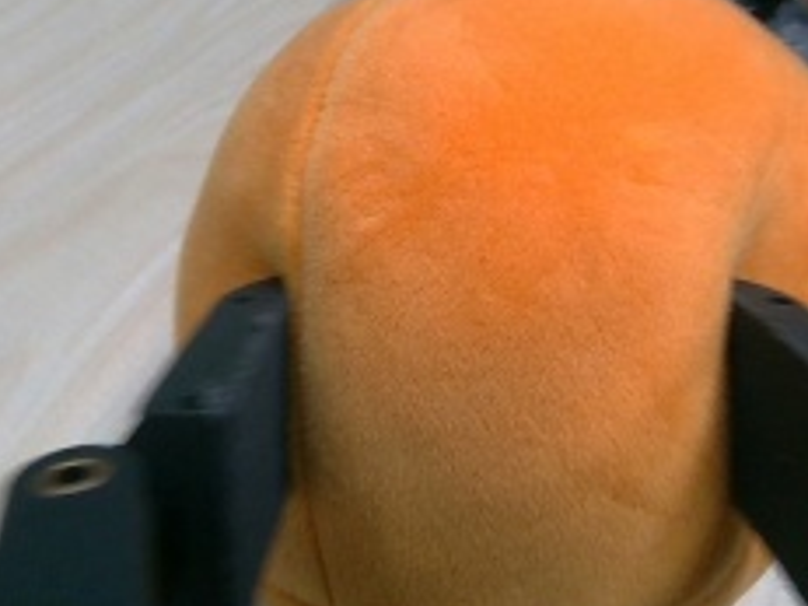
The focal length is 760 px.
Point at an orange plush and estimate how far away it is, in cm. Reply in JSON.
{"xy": [533, 176], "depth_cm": 8.4}
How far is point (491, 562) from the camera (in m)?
0.08
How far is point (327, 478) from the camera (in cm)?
8.6
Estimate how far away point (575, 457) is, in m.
0.08
